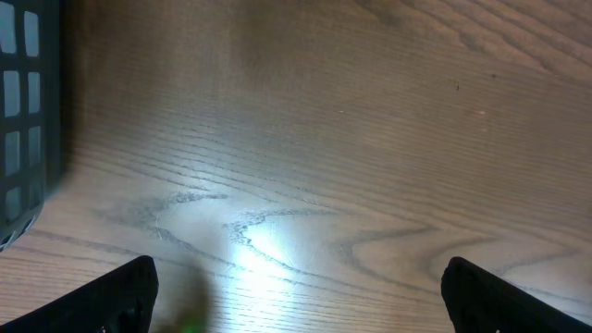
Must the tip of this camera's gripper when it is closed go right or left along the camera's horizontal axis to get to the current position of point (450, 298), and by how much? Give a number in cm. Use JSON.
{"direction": "right", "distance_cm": 4.7}

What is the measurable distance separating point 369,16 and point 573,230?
0.351 m

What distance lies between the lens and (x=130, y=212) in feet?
0.897

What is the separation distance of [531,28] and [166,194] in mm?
381

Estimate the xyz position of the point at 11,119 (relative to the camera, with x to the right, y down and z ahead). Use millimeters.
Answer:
(-181, -30, 187)

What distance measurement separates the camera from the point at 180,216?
281 mm

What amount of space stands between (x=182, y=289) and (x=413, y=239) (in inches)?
9.72

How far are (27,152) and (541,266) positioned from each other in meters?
0.526

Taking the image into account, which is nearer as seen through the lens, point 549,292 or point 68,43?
point 68,43

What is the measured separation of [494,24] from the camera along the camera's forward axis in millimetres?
281

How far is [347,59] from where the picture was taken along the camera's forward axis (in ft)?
0.880

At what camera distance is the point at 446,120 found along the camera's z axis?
297mm

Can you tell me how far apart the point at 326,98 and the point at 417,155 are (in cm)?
11.1

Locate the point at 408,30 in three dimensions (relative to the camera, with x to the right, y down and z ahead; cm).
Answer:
(10.0, -12.4, 27.0)

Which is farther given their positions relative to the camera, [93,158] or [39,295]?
[39,295]

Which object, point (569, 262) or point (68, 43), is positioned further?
point (569, 262)

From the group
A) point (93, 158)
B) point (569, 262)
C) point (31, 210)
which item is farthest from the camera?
point (569, 262)

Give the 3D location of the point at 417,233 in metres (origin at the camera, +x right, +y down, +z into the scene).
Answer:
(0.129, 0.072, 0.324)

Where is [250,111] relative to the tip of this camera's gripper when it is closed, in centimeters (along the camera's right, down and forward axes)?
(-4.2, -8.3, 17.1)

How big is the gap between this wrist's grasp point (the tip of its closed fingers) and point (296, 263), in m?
0.226

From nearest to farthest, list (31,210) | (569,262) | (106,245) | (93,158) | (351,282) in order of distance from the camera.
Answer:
1. (31,210)
2. (93,158)
3. (106,245)
4. (351,282)
5. (569,262)

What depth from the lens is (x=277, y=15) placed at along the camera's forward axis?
250 millimetres

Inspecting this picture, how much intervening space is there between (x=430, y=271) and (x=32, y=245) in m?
0.398

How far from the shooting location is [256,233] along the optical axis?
0.973 ft

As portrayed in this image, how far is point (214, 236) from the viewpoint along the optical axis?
0.954 feet

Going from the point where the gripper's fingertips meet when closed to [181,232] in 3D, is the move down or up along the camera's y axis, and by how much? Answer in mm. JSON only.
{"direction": "down", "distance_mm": 29}

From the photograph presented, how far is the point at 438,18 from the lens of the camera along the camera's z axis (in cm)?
27.1
